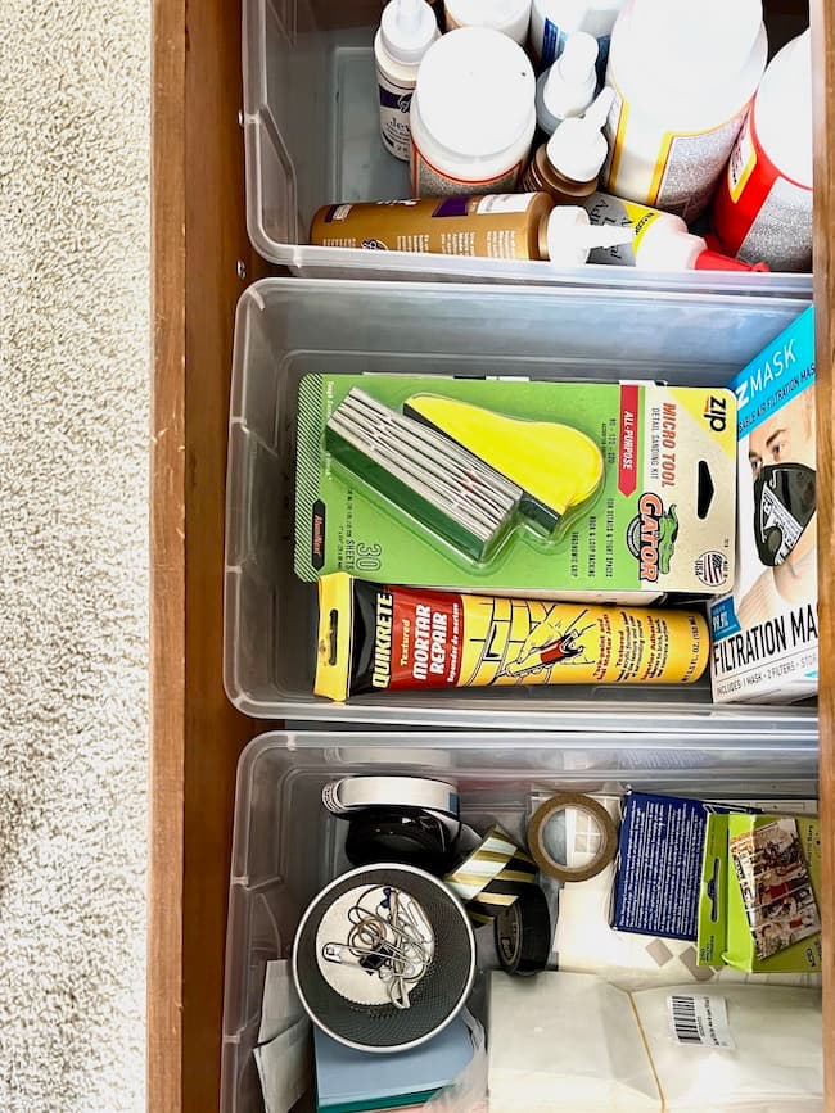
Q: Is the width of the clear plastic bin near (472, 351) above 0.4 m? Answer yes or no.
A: No
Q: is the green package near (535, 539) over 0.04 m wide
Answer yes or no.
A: Yes
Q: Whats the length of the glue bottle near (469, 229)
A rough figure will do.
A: 0.15 m
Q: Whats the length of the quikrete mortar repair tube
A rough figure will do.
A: 0.18 m
